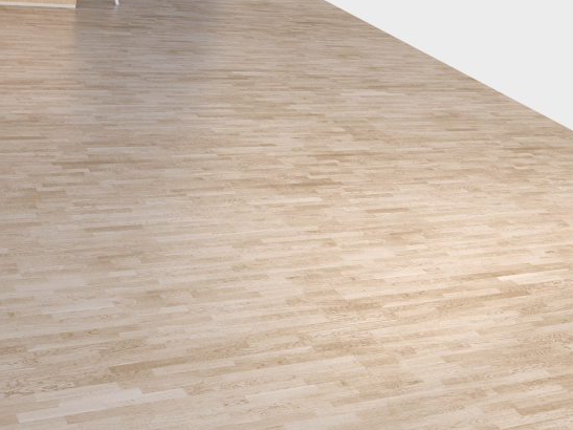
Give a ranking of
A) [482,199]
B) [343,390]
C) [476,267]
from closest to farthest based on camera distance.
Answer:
[343,390] → [476,267] → [482,199]

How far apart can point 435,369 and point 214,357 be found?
61cm

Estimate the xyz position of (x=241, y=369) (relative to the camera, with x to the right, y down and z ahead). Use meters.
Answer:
(-0.12, 0.40, 2.39)

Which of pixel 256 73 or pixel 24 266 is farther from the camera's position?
pixel 256 73

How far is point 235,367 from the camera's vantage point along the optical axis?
7.86 ft

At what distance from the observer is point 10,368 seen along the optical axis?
222cm

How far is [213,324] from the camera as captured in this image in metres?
2.56

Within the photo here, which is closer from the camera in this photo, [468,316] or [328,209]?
[468,316]

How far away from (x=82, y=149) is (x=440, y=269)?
1423 mm

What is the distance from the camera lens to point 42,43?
4.70 m

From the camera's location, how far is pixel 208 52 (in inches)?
199

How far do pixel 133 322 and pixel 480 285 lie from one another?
120 centimetres

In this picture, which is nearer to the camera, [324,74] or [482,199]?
[482,199]

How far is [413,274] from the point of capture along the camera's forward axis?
306 centimetres

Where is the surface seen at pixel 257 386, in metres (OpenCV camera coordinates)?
(-0.07, 0.43, 2.34)

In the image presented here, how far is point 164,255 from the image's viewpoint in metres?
2.88

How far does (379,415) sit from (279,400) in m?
0.25

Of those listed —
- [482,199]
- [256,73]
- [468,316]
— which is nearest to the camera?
[468,316]

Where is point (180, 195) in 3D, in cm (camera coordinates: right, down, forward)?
(-38, -7, 330)

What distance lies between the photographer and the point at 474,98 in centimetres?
514

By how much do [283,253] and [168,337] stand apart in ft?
2.21

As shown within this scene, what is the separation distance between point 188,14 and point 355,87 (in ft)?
4.68

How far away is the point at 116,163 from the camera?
3469 millimetres
